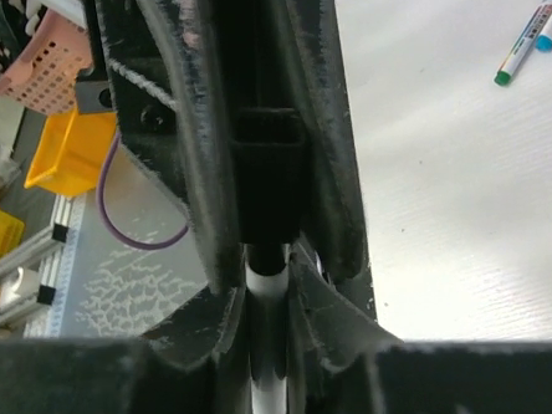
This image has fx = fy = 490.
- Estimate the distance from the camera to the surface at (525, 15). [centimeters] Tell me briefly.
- That's 37.8 centimetres.
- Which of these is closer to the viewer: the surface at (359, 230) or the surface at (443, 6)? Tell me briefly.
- The surface at (359, 230) is closer to the camera.
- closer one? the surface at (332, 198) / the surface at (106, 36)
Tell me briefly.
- The surface at (332, 198) is nearer the lens.
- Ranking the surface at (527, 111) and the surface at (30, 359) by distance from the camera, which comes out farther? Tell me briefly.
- I think the surface at (527, 111).
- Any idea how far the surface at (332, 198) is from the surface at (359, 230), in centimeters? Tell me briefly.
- Roughly 0.7 centimetres in a straight line.
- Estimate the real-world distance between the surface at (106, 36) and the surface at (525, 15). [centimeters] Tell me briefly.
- Approximately 36.8 centimetres.
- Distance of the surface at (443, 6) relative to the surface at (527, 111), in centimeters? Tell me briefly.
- It comes to 14.9 centimetres.
